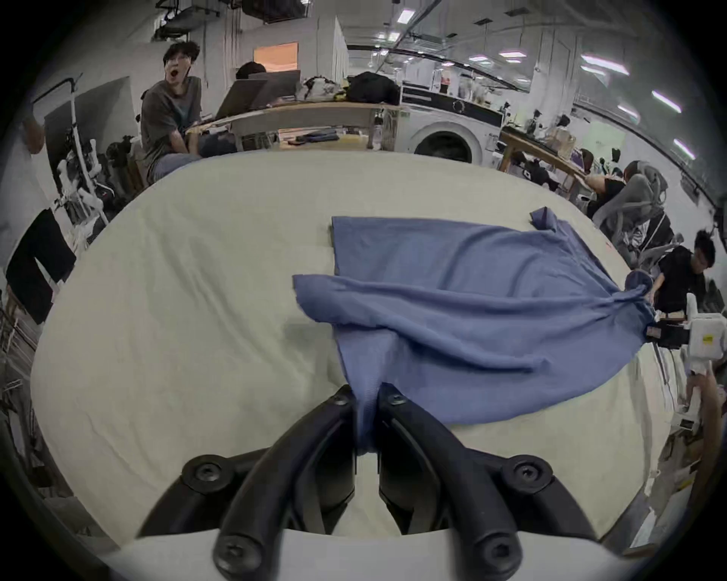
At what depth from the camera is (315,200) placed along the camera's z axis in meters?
0.39

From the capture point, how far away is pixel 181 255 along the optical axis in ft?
0.86

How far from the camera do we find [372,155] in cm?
64.8

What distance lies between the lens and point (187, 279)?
0.765 feet

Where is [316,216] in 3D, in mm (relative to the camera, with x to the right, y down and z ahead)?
(-79, -126, 344)

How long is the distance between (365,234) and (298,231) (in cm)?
10.6

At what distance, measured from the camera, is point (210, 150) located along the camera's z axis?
0.85 m

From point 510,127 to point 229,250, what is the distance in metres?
1.53

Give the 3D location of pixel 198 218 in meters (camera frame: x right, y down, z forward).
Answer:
(-0.332, -0.147, 0.334)

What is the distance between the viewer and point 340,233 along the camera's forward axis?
298 millimetres

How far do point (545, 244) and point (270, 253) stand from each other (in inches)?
18.51

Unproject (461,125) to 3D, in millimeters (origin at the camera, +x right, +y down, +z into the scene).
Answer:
(497, -847, 817)

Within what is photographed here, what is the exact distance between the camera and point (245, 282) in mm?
240

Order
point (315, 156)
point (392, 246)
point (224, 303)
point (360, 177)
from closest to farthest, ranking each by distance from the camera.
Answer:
1. point (224, 303)
2. point (392, 246)
3. point (360, 177)
4. point (315, 156)

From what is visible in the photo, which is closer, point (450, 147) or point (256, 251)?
point (256, 251)

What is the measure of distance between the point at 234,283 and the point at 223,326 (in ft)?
0.20

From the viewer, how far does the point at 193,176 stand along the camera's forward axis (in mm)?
531

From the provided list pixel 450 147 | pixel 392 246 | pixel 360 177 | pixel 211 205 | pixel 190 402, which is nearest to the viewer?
pixel 190 402

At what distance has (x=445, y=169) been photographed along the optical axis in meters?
0.62

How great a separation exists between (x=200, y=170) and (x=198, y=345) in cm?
78.9

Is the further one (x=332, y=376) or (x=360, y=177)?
(x=360, y=177)

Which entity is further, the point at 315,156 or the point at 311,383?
the point at 315,156

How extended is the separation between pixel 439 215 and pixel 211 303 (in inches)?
15.87
